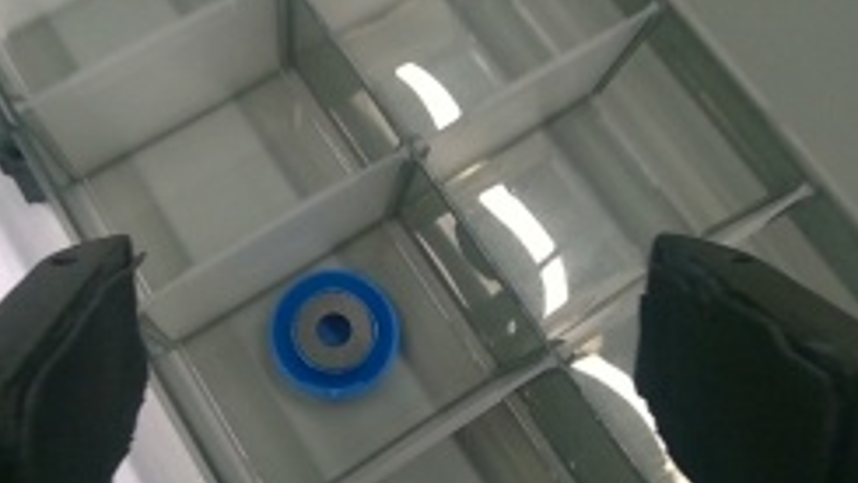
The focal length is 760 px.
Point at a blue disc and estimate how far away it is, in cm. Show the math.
Pixel: (334, 348)
Endpoints: (289, 291), (378, 380)
Span in pixels = √((378 - 289)² + (380 - 291)²) = 126 px
Actual span ≈ 2.9 cm
Distance = focal length · actual span / span in pixels = 760 · 2.9 / 126 = 17.5 cm
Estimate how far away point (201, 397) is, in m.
0.174
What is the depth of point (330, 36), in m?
0.158
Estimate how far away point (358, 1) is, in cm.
19.1
